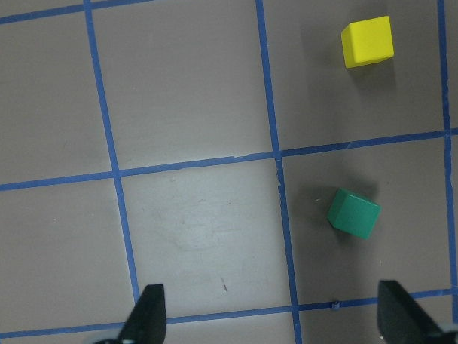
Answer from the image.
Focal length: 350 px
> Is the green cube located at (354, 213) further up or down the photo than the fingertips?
up
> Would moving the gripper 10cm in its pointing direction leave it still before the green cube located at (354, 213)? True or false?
true
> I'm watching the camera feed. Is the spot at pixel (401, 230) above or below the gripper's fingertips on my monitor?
above
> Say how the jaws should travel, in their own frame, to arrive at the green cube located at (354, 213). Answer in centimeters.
13 right, 4 down and 30 forward
